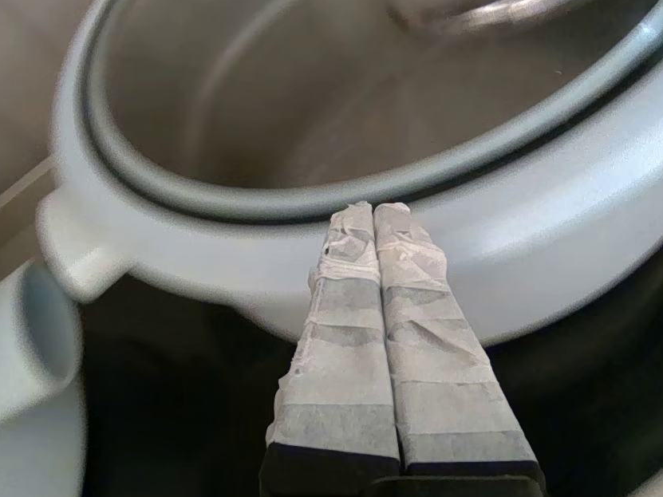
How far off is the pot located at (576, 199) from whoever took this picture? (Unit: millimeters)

Approximately 144 mm.

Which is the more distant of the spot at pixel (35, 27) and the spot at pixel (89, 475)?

The spot at pixel (35, 27) lies farther out.

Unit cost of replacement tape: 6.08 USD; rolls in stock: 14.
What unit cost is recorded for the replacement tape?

6.08 USD

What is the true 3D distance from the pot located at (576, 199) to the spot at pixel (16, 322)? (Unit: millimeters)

approx 234 mm

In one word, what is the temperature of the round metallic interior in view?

Unknown

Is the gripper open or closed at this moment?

The gripper is closed.

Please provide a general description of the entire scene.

Two gripper fingers wrapped in pale tape extend from the bottom of the view towards a large round vessel with a light-coloured rim and a grey interior. A pale cylindrical object stands at the left edge, and the area beneath the rim is very dark.

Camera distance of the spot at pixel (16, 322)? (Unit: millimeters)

Looks like 234 mm.

